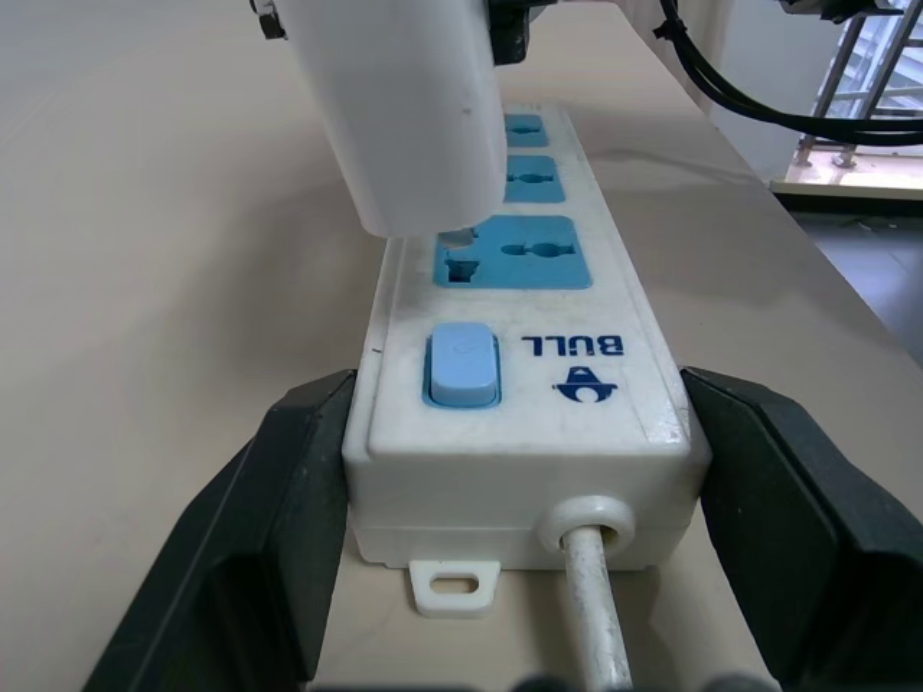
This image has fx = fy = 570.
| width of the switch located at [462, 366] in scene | 0.5 inches |
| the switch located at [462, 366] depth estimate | 3.7 inches |
